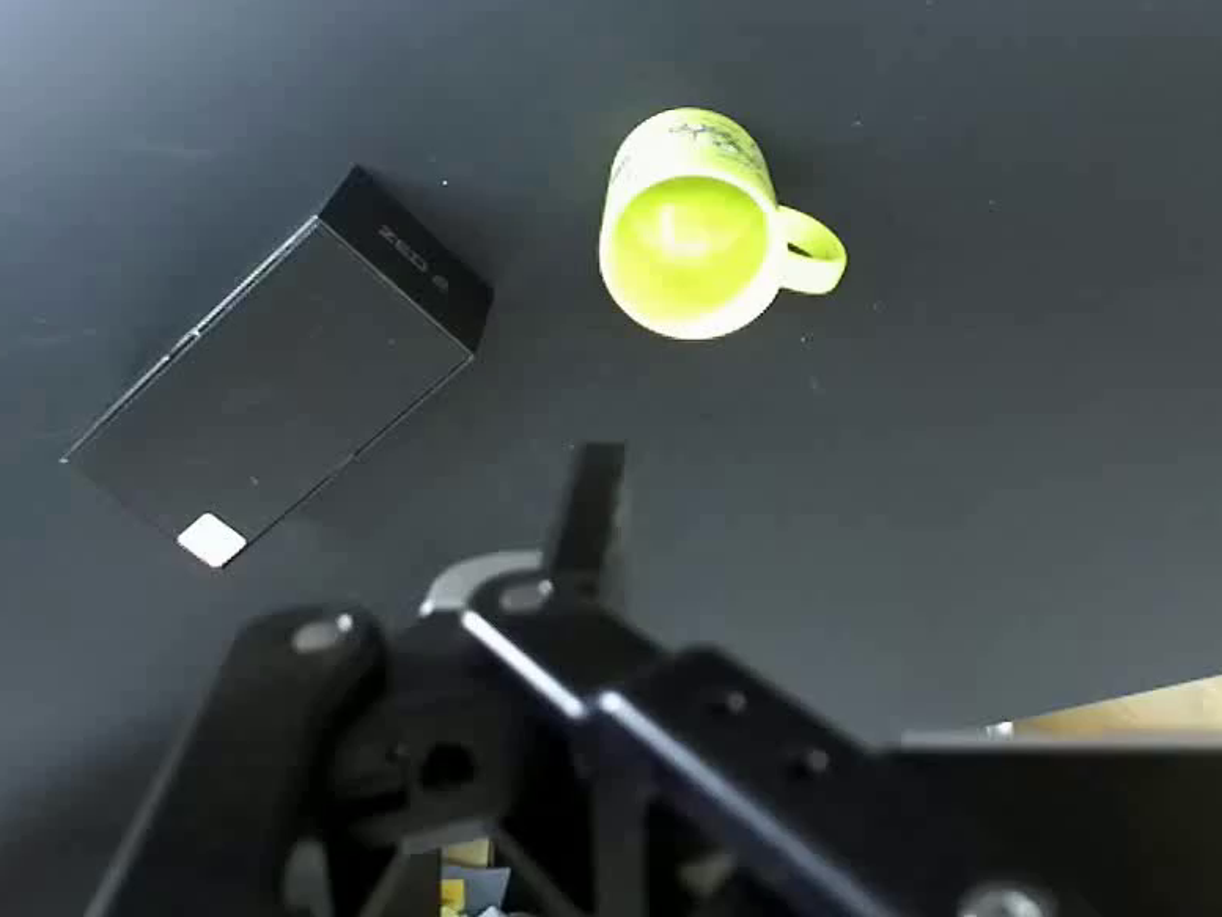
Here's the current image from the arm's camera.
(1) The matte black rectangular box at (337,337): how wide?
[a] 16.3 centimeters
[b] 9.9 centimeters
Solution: b
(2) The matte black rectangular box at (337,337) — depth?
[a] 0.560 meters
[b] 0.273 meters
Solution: a
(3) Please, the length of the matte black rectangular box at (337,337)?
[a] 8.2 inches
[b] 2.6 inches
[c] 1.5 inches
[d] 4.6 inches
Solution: a
